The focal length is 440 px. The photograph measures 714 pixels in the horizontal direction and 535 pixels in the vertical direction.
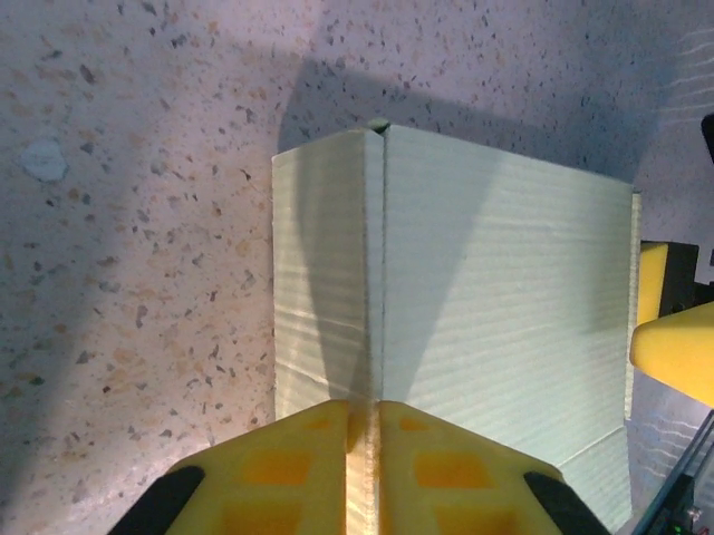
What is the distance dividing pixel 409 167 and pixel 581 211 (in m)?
0.086

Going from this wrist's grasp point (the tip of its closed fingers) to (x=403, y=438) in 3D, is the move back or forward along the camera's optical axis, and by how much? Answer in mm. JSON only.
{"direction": "back", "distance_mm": 20}

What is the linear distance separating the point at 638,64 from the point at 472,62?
0.201 m

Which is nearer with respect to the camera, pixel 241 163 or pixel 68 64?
pixel 68 64

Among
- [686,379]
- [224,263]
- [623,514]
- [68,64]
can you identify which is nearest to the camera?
[68,64]

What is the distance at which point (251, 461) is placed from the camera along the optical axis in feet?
0.222

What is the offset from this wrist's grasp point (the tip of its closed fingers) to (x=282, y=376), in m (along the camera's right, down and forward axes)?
(-0.021, -0.006, 0.021)

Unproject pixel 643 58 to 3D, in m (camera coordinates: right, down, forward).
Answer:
(0.200, -0.146, 0.301)

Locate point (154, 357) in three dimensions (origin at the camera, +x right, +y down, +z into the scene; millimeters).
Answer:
(-47, 21, 100)

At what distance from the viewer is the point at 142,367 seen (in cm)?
9.9

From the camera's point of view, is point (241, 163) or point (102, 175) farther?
point (241, 163)

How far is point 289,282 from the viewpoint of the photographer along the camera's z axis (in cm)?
10.9

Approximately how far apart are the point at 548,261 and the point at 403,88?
2.96 inches

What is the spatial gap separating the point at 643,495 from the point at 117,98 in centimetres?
45.4

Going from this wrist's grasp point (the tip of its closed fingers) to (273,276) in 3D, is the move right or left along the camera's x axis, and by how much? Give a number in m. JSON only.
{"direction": "left", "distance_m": 0.024}

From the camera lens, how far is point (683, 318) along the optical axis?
0.456 ft

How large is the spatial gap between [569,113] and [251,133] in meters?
0.191

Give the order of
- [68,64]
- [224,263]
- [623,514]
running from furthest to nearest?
1. [623,514]
2. [224,263]
3. [68,64]

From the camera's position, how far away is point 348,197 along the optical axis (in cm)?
9.1

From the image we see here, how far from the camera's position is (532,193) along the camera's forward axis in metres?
0.127

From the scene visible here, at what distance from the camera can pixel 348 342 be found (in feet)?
0.306

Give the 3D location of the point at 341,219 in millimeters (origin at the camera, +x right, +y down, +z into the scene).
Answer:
(-3, -10, 93)

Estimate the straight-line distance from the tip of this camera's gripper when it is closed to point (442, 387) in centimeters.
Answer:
2.3

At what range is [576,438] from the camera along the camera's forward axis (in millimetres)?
153

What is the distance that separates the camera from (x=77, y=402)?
9.1cm

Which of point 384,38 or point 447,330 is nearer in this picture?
point 447,330

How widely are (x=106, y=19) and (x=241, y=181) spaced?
4.3 centimetres
